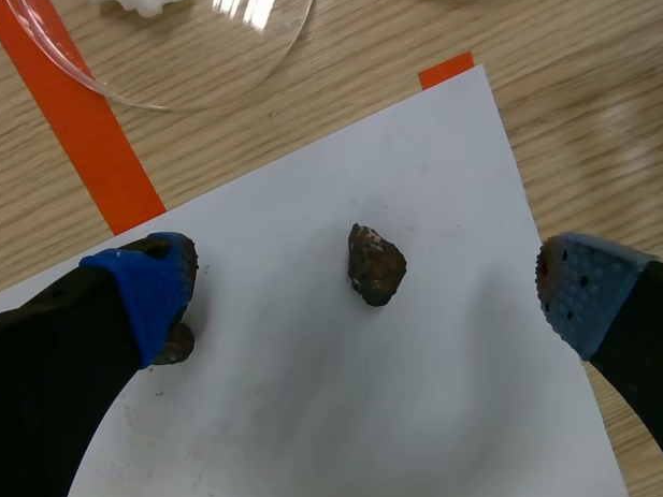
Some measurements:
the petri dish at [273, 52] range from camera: 13.5 cm
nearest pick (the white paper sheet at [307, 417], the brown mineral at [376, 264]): the brown mineral
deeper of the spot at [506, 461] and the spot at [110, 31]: the spot at [506, 461]
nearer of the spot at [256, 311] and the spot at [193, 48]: the spot at [193, 48]
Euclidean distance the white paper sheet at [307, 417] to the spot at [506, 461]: 8.8 cm
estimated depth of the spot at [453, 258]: 15.5 cm
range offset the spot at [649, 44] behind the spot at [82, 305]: 7.1 cm
